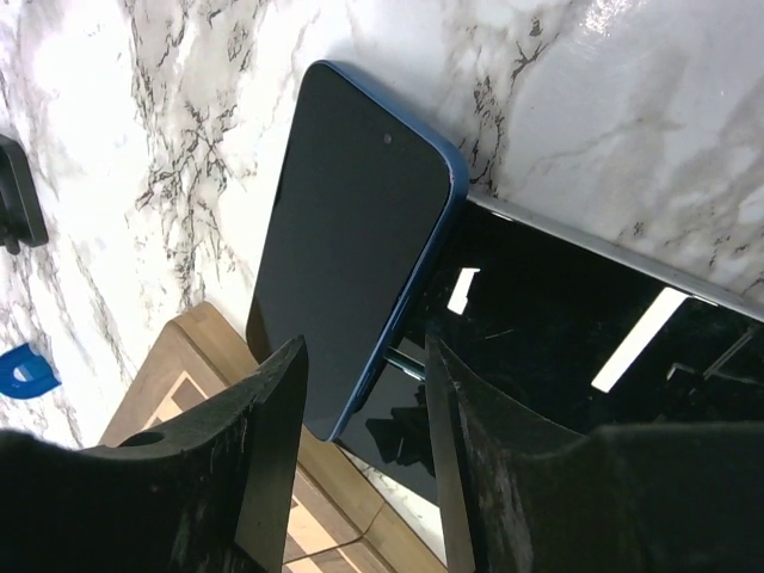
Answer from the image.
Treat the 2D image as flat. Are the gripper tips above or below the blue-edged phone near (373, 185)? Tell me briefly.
In the 2D image, the gripper tips are below the blue-edged phone near (373, 185).

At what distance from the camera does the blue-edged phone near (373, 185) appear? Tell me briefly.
Somewhere near 15 cm.

